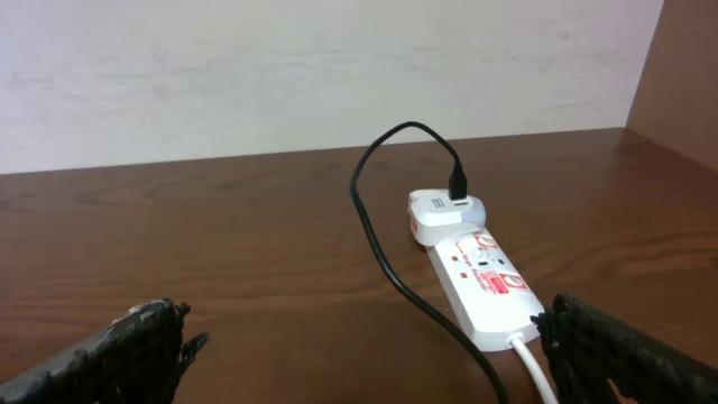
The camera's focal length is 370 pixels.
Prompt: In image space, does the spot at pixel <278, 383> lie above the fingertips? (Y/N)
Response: N

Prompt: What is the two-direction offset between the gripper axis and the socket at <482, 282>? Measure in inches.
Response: 4.0 in to the right, then 4.4 in down

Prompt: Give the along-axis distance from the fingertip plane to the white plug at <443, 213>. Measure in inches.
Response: Approximately 9.1 in

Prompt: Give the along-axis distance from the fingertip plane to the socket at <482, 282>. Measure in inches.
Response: Approximately 6.7 in

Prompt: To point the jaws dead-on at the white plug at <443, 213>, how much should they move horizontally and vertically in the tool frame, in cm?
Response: 8.0 cm to the right, then 8.1 cm down

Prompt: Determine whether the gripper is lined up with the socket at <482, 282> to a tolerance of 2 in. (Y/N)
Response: N

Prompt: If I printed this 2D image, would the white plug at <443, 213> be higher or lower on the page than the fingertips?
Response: Higher

